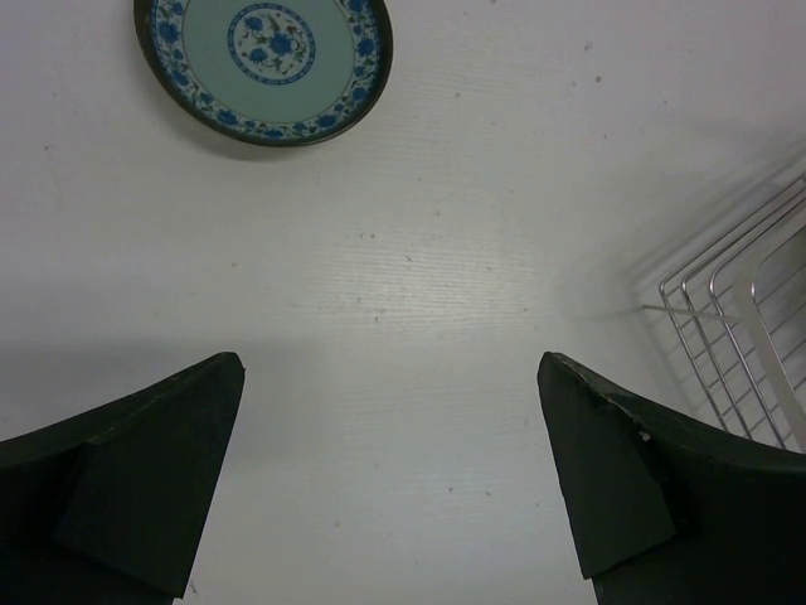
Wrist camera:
From the wrist camera, does the blue-patterned plate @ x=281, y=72 show up left or right of the gripper? Format: JSON
=> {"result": "left"}
Along the line the hand is pointing, how far ahead of the fingertips does the blue-patterned plate lie (metres)? Format: JSON
=> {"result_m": 0.226}
